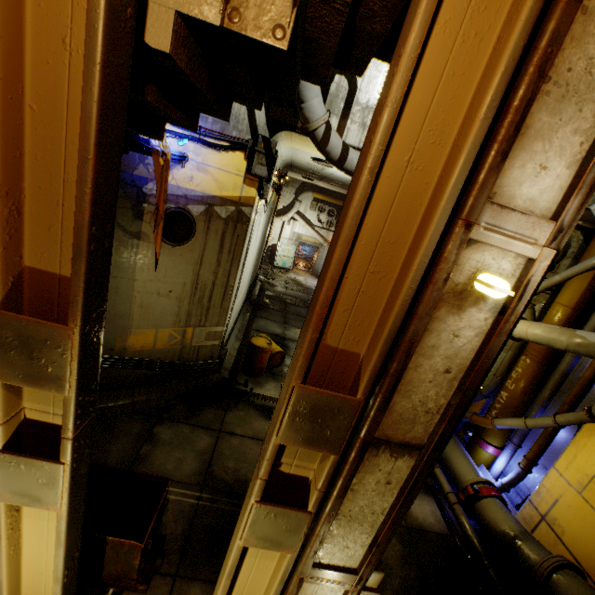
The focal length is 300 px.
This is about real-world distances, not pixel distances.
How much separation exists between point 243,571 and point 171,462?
14.3 feet

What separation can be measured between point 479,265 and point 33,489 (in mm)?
3259

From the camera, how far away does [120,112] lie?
4.98 ft

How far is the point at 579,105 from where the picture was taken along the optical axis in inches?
56.9

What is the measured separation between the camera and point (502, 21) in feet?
4.61

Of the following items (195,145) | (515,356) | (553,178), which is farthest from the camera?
(515,356)

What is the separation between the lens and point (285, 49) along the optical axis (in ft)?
6.40

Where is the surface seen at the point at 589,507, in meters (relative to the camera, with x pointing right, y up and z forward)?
(5.83, -4.18, 5.93)

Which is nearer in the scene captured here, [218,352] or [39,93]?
[39,93]

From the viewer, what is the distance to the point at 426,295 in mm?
1691

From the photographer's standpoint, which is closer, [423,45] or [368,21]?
[423,45]

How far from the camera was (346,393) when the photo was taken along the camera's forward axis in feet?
6.79

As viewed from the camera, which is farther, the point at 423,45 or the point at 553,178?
the point at 553,178

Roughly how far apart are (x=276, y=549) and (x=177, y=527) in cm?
407

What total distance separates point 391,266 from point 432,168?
22.2 inches

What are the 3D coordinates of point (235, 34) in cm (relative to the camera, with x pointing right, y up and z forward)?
(-42, 180, 204)

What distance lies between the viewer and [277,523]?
221cm

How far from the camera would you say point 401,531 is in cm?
638

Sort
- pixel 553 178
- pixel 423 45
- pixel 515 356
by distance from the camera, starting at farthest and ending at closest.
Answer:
pixel 515 356 → pixel 553 178 → pixel 423 45

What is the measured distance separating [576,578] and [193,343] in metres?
8.74

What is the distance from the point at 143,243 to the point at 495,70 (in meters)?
6.27

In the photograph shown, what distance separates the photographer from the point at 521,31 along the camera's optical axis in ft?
4.21

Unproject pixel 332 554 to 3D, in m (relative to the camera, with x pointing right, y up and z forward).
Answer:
(0.29, -2.14, 2.48)
